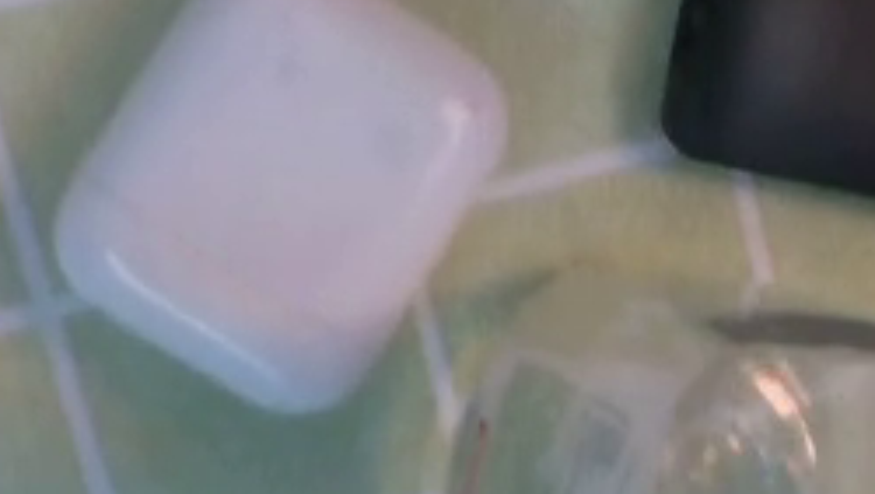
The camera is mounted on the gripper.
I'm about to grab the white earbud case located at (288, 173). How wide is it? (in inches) Approximately 1.7 inches.
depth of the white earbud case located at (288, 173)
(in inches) Approximately 10.3 inches.
